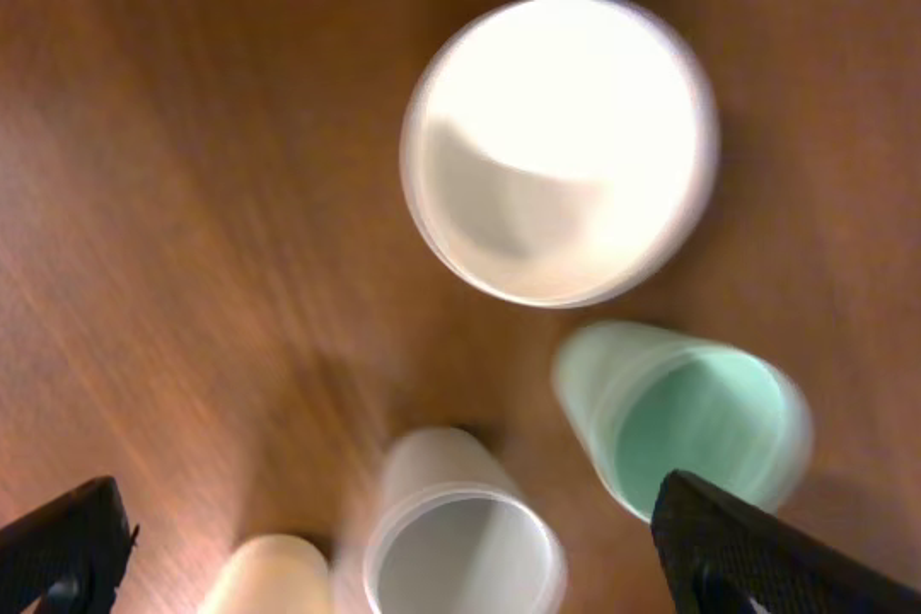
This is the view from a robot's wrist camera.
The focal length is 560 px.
- Would a small leftward step of the gripper, as seen by the wrist camera, shrink its side-to-side gap to the pale green cup?
(A) no
(B) yes
- (A) no
- After giving the photo a quarter turn to the left, is the gripper above or below the pale green cup?
(A) above
(B) below
- (B) below
